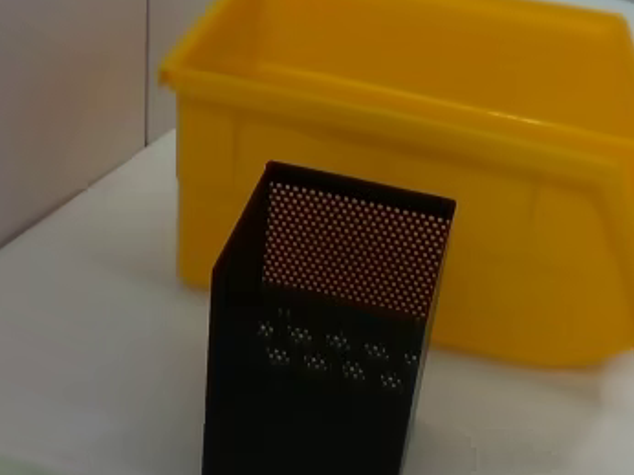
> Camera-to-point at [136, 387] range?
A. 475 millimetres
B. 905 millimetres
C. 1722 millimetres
A
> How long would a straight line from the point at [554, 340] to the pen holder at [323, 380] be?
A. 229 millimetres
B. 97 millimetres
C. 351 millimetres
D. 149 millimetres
D
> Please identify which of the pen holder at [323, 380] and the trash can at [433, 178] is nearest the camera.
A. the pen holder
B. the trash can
A
